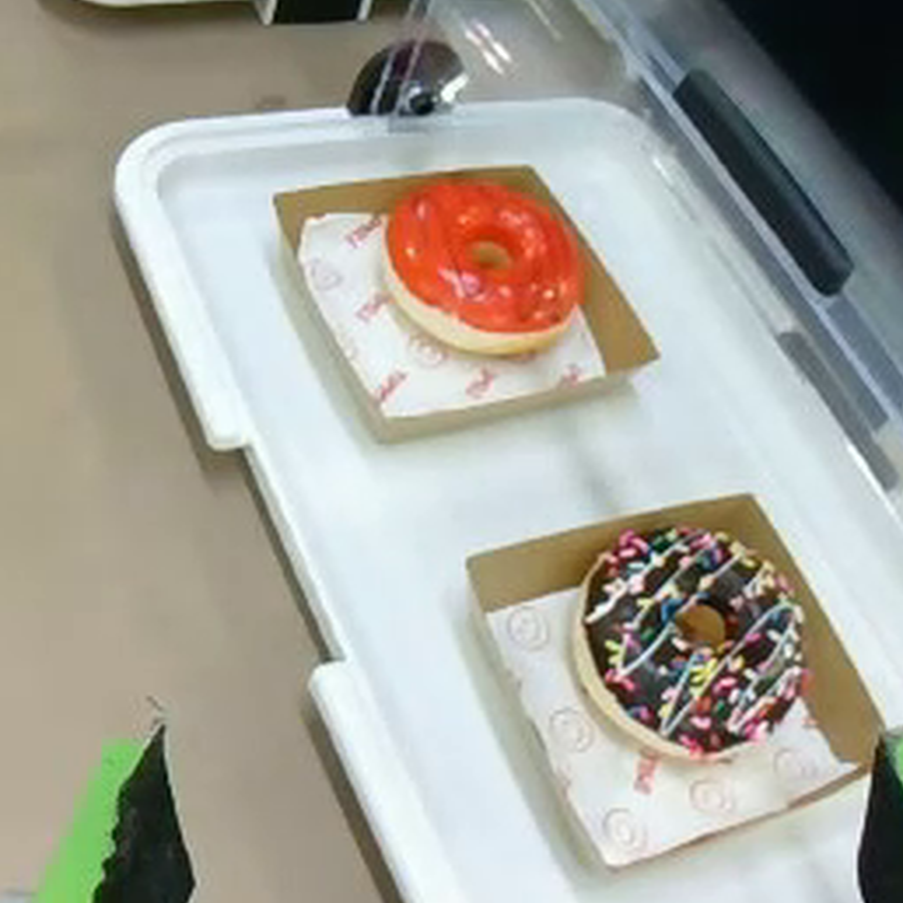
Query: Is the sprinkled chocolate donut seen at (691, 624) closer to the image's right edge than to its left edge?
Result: Yes.
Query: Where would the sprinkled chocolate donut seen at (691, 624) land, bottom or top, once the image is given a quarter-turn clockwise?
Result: Bottom.
